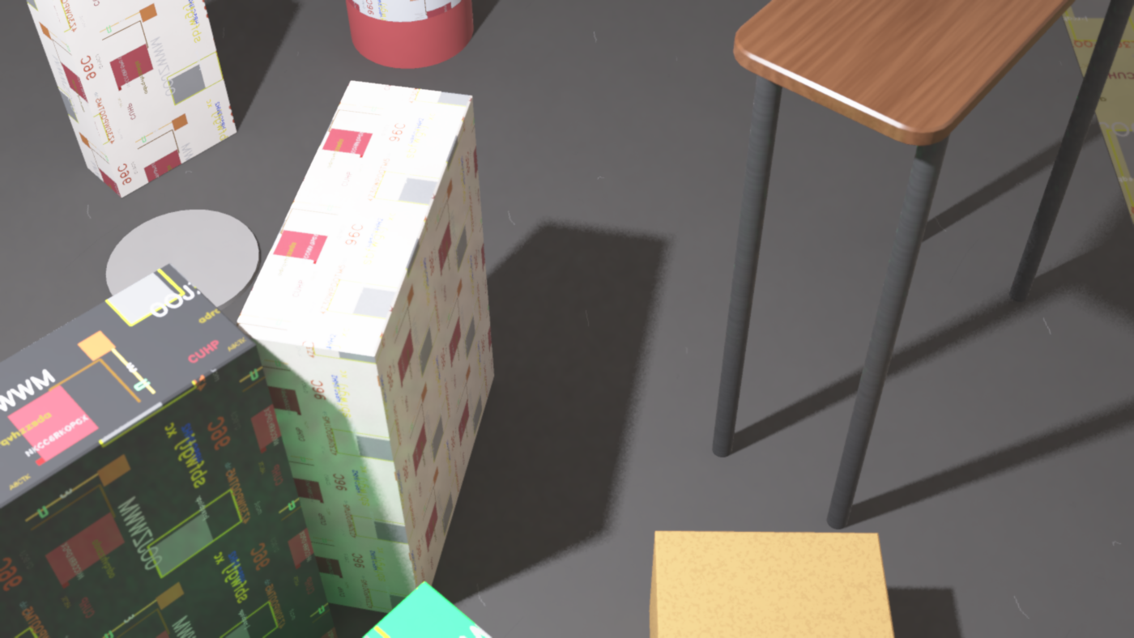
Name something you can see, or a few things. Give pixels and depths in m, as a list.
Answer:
- box (379, 337): 0.530 m

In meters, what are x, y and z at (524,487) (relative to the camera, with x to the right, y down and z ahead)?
(-0.023, 0.089, 0.730)

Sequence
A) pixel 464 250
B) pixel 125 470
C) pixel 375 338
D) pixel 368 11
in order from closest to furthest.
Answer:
pixel 125 470
pixel 375 338
pixel 464 250
pixel 368 11

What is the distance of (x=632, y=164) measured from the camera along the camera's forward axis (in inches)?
35.24

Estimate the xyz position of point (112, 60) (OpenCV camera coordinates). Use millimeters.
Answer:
(-269, -153, 815)

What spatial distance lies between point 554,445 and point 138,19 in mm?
354

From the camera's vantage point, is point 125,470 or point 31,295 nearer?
point 125,470

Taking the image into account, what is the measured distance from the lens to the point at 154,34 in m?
0.826

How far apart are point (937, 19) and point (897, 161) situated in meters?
0.371

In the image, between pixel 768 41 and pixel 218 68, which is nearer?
pixel 768 41

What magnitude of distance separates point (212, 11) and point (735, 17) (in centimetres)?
38.2

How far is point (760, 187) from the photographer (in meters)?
0.591

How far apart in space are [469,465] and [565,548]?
0.240 ft

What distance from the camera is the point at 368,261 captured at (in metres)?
0.557

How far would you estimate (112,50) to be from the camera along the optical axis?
2.660ft

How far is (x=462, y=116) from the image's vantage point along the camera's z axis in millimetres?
616

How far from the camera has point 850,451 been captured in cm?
66.1

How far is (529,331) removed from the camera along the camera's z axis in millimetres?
801
